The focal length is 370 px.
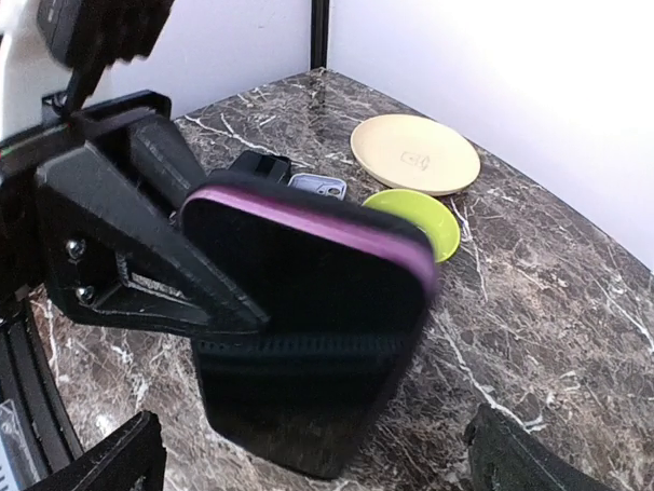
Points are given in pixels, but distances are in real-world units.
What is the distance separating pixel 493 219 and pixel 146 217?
0.477m

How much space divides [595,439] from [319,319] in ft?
1.236

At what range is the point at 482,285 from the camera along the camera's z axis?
0.404 metres

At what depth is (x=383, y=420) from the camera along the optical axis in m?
0.300

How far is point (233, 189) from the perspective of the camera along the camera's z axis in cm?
9.2

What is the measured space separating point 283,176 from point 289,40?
0.457 meters

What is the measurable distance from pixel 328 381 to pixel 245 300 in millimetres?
38

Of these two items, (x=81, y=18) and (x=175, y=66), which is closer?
(x=81, y=18)

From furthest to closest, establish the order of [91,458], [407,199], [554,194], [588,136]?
[554,194] > [588,136] > [407,199] > [91,458]

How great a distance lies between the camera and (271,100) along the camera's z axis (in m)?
0.661

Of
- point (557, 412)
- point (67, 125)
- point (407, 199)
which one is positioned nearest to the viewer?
point (67, 125)

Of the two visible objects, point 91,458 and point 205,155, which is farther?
point 205,155

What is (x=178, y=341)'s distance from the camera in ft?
1.106

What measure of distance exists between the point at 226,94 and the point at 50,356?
0.611m

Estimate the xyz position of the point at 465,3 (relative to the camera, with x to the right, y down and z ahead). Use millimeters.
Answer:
(236, -406, 503)

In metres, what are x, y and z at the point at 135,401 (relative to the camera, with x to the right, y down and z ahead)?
(-0.177, 0.145, 0.290)

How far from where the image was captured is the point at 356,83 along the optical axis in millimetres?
732

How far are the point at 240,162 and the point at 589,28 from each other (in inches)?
21.43

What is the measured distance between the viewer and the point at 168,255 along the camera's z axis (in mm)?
97

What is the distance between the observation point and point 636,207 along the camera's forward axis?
44.5 centimetres

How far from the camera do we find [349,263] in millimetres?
89

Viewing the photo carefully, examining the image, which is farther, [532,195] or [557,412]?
[532,195]

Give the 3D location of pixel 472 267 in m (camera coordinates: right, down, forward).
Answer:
(0.174, 0.026, 0.420)
